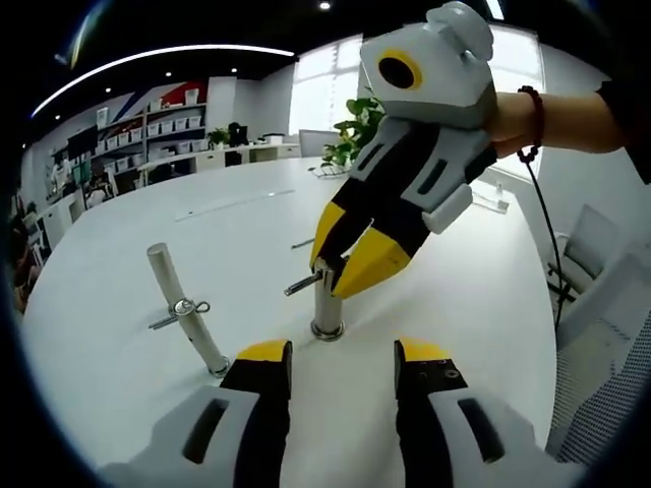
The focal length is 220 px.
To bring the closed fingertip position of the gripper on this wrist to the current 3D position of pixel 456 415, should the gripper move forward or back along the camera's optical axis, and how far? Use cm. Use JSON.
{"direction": "back", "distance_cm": 7.1}

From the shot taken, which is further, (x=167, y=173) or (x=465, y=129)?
(x=167, y=173)

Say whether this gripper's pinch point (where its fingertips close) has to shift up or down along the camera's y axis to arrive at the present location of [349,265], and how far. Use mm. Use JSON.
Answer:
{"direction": "up", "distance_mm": 48}

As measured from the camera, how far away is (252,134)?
472.0 centimetres

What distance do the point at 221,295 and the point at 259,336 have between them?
65 mm

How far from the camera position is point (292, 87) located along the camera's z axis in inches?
138.89

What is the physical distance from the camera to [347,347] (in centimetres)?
15.0

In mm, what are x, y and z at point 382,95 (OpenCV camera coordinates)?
(29, -99, 112)

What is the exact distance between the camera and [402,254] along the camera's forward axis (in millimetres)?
113

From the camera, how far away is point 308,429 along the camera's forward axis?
3.59 inches

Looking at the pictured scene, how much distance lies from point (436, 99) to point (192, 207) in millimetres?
477

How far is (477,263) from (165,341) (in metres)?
0.382

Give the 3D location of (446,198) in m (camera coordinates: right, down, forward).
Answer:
(0.057, -0.026, 0.102)

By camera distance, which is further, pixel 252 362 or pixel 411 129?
pixel 411 129

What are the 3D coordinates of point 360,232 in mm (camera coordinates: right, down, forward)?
(14, -10, 138)

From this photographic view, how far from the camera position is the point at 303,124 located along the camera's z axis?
363.0cm

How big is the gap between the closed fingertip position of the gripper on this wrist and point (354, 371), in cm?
3.2

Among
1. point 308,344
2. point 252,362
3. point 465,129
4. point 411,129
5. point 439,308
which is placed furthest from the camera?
point 439,308

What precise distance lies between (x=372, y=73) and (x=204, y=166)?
2.858m

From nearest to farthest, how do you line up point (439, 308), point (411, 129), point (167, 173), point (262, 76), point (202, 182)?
point (411, 129) → point (439, 308) → point (202, 182) → point (167, 173) → point (262, 76)

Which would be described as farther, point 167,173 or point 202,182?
point 167,173

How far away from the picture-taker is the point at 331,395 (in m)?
0.113

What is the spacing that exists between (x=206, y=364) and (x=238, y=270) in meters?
0.124

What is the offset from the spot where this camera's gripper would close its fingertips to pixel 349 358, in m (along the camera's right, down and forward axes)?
(0.004, 0.021, 0.025)

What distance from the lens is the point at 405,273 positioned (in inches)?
9.43

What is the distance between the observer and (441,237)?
0.342 meters

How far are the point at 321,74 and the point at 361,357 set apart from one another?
4.270 meters
